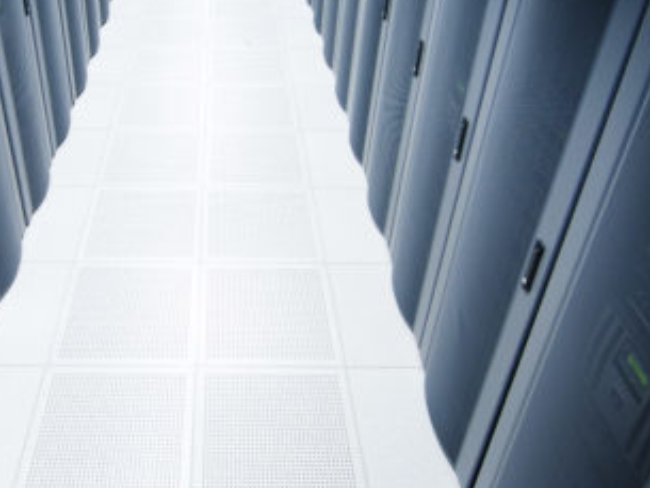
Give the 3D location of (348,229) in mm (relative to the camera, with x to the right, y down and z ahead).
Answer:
(83, -93, 3194)

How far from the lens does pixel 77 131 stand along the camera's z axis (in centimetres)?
360

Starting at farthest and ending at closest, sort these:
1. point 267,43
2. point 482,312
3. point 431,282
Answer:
point 267,43 > point 431,282 > point 482,312

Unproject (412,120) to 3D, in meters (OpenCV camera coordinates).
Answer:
(0.31, -0.49, 2.54)

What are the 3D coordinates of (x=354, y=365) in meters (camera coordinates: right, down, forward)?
(0.08, 0.43, 2.59)

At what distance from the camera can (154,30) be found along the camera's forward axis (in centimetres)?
468

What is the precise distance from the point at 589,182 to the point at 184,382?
159cm

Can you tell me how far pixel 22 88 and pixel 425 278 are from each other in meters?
1.87

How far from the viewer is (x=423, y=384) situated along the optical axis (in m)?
2.54

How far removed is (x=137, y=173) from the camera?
11.0 ft

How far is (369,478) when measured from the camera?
227 cm

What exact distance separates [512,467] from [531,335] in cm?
36

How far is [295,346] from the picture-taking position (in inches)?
104

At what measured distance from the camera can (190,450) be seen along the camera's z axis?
2.25m

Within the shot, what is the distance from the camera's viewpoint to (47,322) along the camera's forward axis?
2.55 meters

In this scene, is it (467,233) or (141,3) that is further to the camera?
(141,3)

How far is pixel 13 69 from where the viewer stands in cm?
259

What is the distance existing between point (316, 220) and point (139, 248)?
852 millimetres

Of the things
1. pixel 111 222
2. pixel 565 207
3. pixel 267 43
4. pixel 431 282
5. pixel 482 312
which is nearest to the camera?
pixel 565 207

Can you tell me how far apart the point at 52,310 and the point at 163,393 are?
62 cm

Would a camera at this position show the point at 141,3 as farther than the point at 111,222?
Yes

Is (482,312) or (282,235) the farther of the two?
(282,235)

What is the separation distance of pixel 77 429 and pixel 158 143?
5.89 ft
